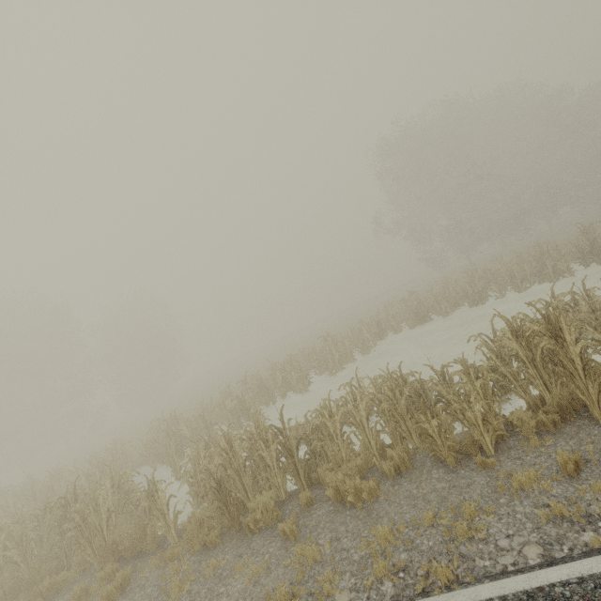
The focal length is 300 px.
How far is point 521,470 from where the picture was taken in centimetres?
439

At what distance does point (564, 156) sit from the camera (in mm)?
31422

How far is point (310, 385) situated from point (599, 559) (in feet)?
44.5

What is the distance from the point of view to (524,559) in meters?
3.34

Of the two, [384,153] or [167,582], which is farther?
[384,153]

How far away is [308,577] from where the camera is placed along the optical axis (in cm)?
442

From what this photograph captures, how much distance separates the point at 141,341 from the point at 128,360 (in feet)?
10.0

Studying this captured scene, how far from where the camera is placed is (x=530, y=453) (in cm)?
481

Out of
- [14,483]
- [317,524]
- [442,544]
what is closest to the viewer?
[442,544]

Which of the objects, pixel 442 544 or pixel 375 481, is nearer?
pixel 442 544

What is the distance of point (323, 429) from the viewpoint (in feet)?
24.1

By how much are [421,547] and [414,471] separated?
1.61 metres

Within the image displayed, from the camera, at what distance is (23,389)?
3416 cm

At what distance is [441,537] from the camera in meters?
4.08

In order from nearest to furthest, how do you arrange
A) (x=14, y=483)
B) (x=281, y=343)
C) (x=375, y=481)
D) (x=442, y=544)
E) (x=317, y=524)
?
(x=442, y=544) < (x=317, y=524) < (x=375, y=481) < (x=14, y=483) < (x=281, y=343)

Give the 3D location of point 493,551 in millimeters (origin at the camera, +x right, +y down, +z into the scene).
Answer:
(2307, 3003, 3592)

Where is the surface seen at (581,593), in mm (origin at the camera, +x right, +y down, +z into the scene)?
(2563, 2674, 2738)

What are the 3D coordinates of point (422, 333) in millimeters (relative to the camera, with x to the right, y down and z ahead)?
(7417, 2033, 18328)

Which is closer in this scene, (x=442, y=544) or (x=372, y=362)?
(x=442, y=544)

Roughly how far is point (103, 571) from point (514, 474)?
850 centimetres
